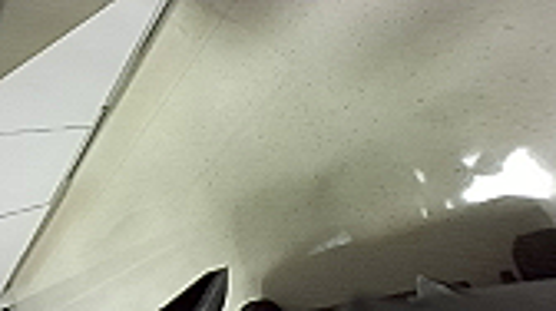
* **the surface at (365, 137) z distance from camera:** 60.4 centimetres.
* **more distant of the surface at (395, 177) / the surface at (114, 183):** The surface at (114, 183).
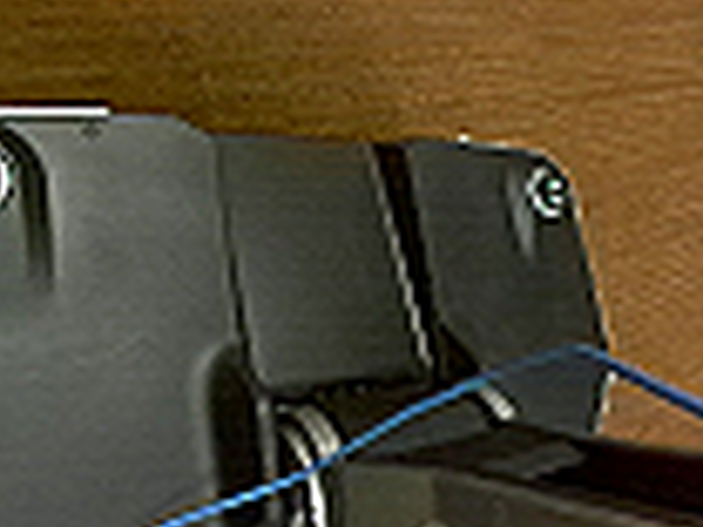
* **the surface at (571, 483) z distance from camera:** 32.5 centimetres.
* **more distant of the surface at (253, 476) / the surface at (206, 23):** The surface at (206, 23).
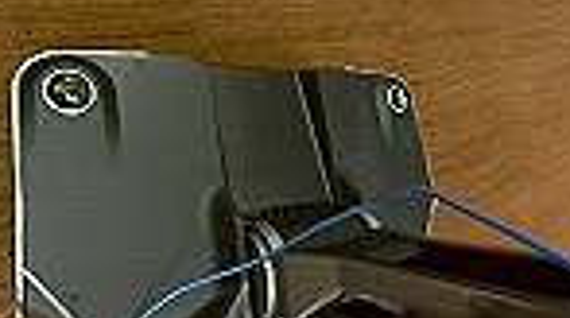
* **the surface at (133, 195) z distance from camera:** 43.7 centimetres.
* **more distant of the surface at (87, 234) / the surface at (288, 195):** The surface at (288, 195).
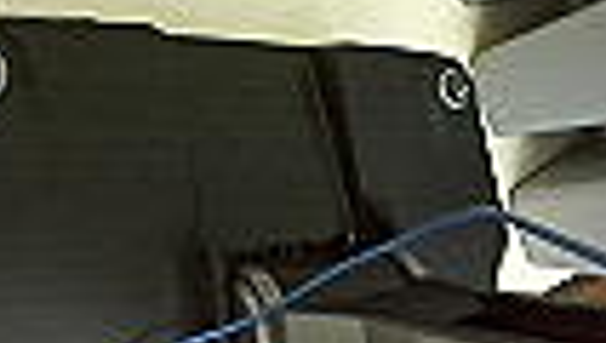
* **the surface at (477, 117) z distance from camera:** 70.6 centimetres.
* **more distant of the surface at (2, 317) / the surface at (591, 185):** The surface at (591, 185).
